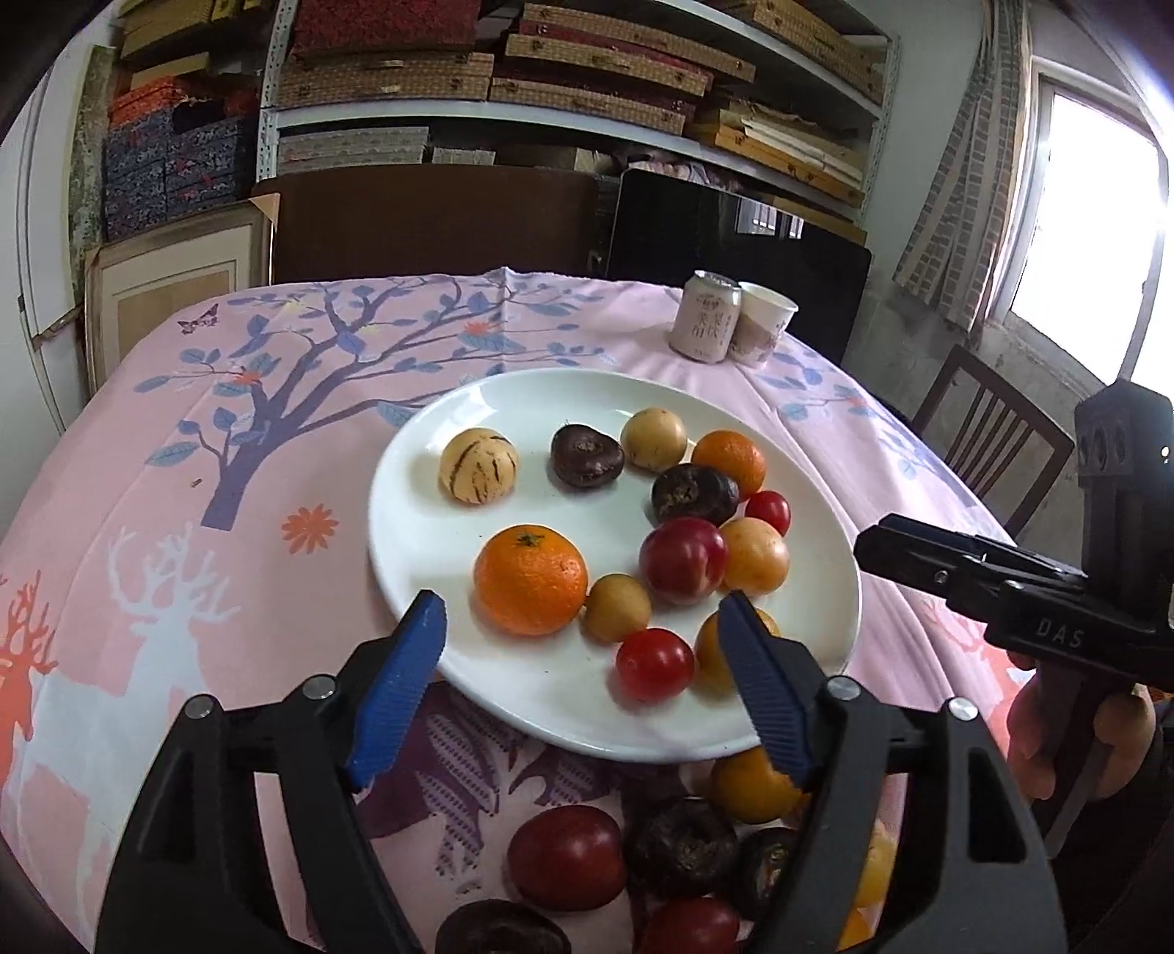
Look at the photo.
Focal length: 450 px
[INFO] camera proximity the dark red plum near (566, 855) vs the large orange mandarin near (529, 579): dark red plum
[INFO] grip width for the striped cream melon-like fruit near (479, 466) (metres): 0.041
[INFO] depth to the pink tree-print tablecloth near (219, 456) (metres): 0.227
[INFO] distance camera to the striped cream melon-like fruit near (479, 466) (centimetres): 21.8
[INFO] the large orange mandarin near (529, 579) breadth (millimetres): 46
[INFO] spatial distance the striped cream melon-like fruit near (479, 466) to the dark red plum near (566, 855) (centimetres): 17.3
